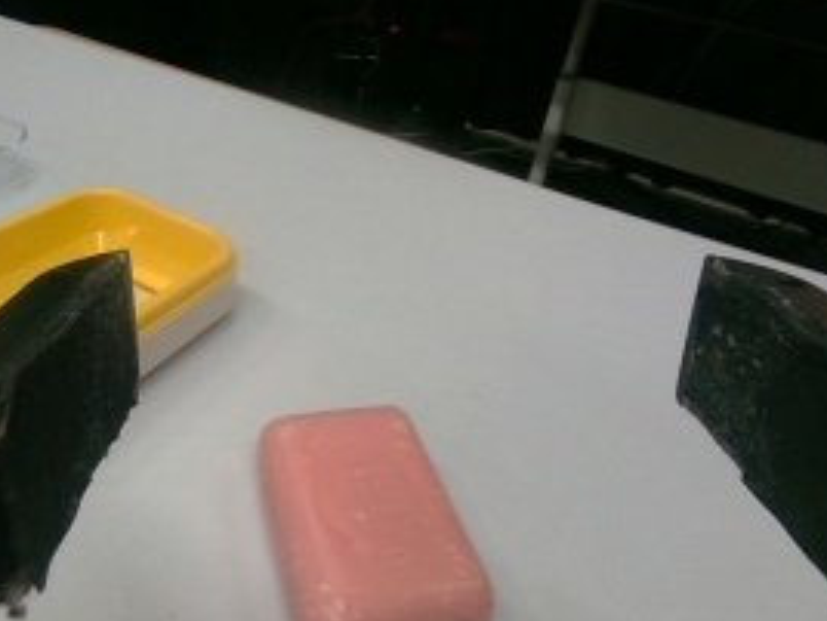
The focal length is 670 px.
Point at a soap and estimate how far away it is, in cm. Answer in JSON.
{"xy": [374, 520], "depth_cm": 19.0}
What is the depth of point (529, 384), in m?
0.295
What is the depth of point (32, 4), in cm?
158.9
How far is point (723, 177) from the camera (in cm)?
168.1
